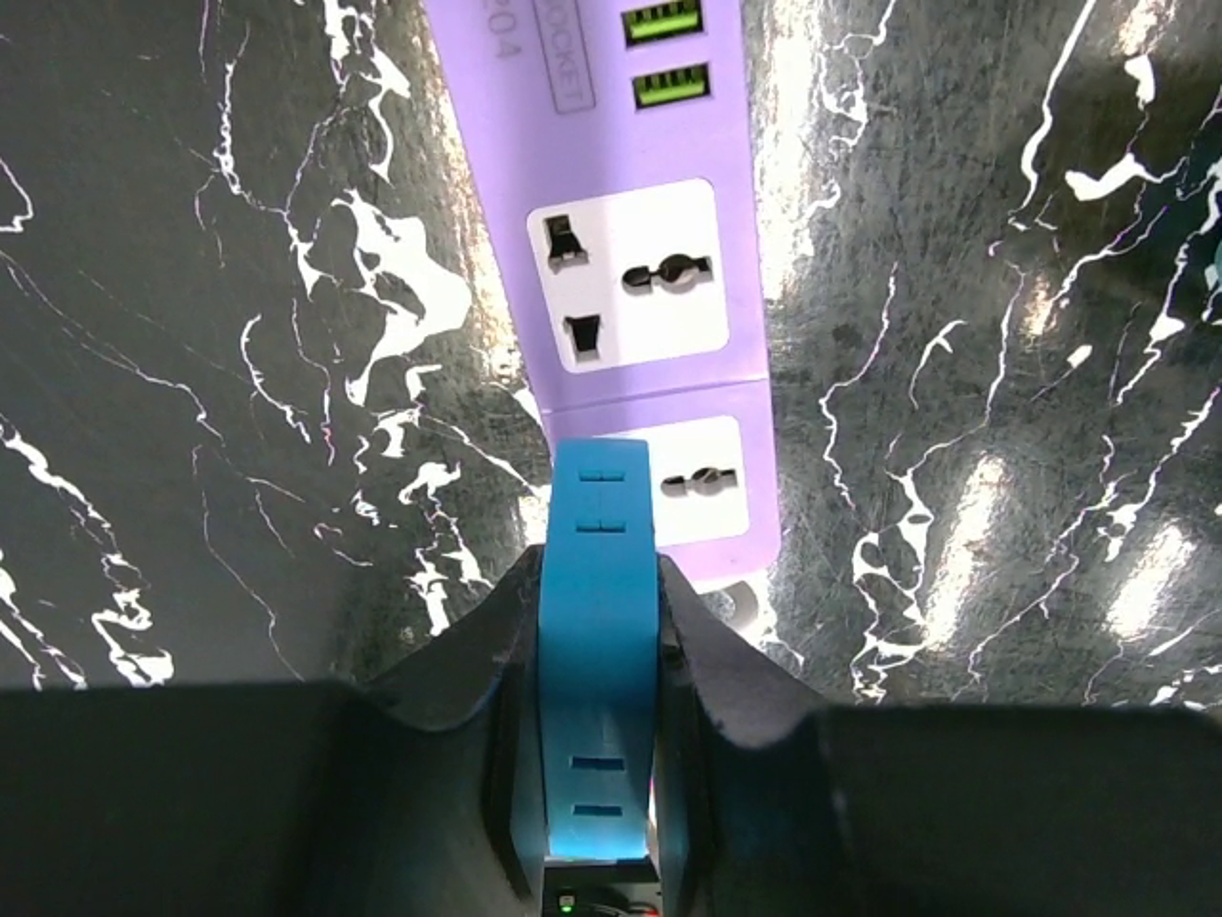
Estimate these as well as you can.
### Is the free white socket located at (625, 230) wider than 3 inches across?
no

### To bring the purple power strip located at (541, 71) over to the free white socket, does the robot need to move it down or up in the image?
down

